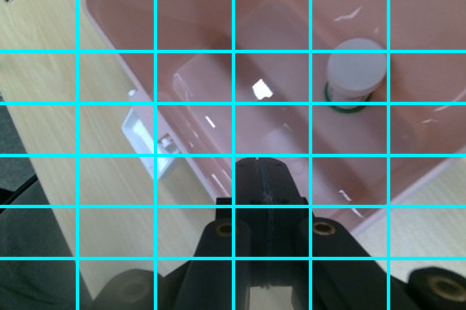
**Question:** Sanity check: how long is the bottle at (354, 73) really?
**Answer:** 6.4 centimetres

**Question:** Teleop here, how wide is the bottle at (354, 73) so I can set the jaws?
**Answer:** 4.0 centimetres

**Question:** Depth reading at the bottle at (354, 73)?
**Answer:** 20.9 centimetres

